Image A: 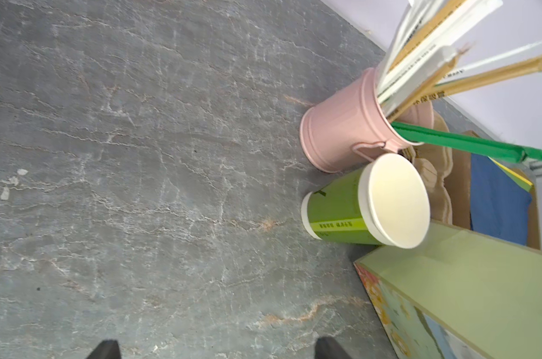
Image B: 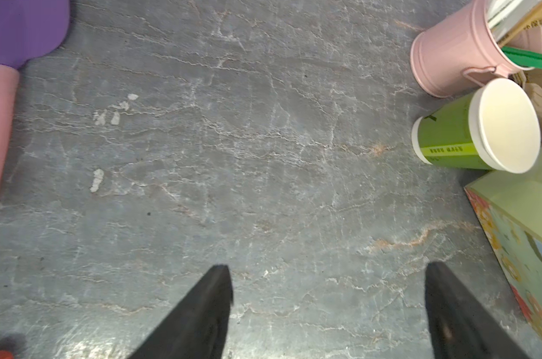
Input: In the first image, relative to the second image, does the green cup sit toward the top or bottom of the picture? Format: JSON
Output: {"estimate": "bottom"}
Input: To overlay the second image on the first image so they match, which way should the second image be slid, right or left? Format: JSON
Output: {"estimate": "left"}
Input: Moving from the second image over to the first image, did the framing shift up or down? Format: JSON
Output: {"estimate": "up"}
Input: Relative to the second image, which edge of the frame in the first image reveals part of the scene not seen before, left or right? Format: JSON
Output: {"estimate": "right"}
